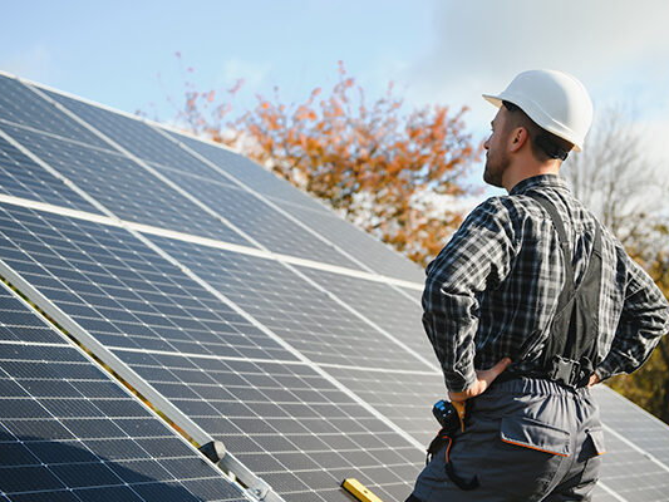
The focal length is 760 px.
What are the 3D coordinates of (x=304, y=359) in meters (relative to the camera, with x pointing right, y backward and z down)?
(-0.23, -5.89, 0.84)

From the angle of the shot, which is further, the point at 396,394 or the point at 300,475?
the point at 396,394

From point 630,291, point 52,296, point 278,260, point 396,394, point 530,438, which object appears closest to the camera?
point 530,438

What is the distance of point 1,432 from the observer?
3.25 m

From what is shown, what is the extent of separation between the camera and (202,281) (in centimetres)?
635

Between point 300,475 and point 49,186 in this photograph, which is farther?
point 49,186

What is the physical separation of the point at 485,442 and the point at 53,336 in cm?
246

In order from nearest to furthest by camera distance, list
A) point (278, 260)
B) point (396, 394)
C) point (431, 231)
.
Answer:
point (396, 394) → point (278, 260) → point (431, 231)

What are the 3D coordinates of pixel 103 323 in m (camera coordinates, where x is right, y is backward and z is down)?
(-1.46, -4.81, 0.46)

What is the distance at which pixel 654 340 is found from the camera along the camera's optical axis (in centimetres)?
401

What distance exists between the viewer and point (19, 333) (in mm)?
4090

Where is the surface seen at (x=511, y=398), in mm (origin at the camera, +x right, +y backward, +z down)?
(742, -3178, 618)

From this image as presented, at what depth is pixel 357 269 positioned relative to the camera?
9.33m

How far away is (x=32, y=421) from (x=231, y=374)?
180cm

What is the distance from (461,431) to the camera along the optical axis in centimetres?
329

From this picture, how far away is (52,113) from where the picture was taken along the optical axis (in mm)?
9063

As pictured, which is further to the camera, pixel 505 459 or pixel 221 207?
pixel 221 207

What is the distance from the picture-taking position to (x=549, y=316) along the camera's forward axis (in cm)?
322

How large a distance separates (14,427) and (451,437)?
191 cm

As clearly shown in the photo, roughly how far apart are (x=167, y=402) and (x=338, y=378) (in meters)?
1.88

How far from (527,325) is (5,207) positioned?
4.21 metres

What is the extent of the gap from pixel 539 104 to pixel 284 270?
455 centimetres

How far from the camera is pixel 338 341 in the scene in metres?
6.61
